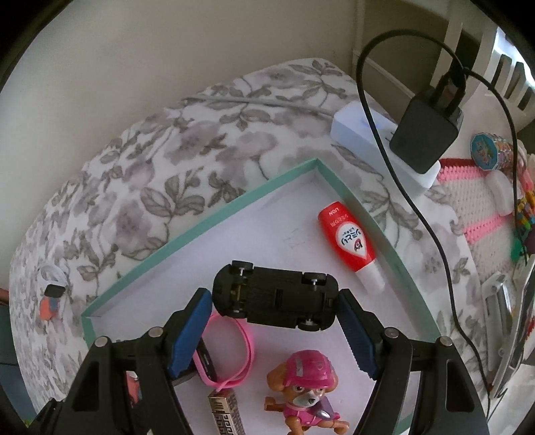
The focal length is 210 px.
<question>Is the black toy car under 41 mm wide?
A: Yes
B: No</question>
<answer>A</answer>
<question>Using the wrist camera's axes, express the position of the charger at pixel 425,134 relative to the black toy car at pixel 274,298 as left/right, up/down and forward/back distances.
A: left by 110 mm; down by 106 mm; forward by 3 mm
B: right by 110 mm; up by 106 mm; forward by 3 mm
C: right by 110 mm; down by 106 mm; forward by 3 mm
D: left by 110 mm; up by 106 mm; forward by 3 mm</question>
<answer>B</answer>
